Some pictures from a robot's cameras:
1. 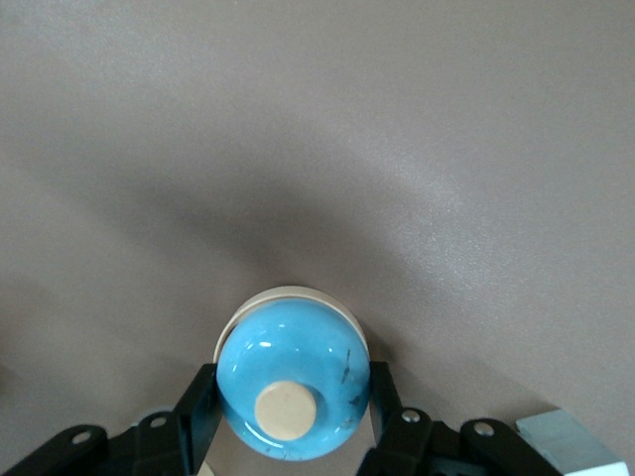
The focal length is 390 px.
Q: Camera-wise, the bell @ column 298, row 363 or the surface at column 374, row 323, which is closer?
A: The bell @ column 298, row 363
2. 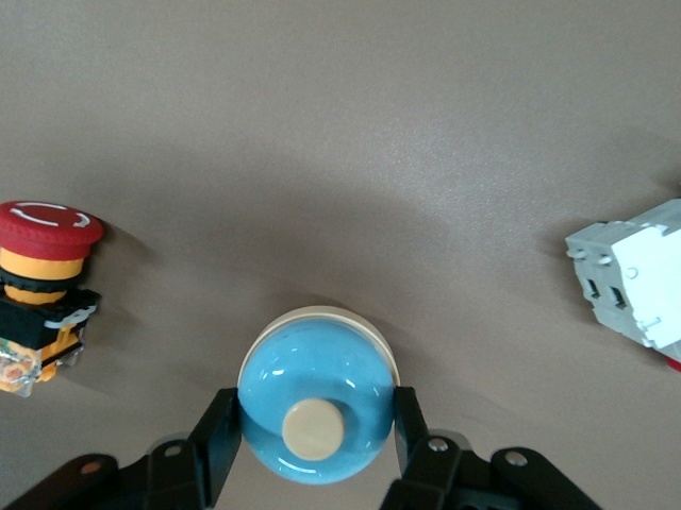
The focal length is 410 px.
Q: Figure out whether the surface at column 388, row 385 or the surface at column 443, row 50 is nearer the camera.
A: The surface at column 388, row 385
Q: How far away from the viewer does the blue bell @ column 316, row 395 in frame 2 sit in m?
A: 0.130m
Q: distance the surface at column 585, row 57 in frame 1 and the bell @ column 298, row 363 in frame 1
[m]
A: 0.157m
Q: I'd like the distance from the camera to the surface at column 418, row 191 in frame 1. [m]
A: 0.155m
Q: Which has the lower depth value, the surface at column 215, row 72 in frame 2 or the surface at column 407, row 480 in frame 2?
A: The surface at column 407, row 480 in frame 2
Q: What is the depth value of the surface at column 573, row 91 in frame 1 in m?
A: 0.148m
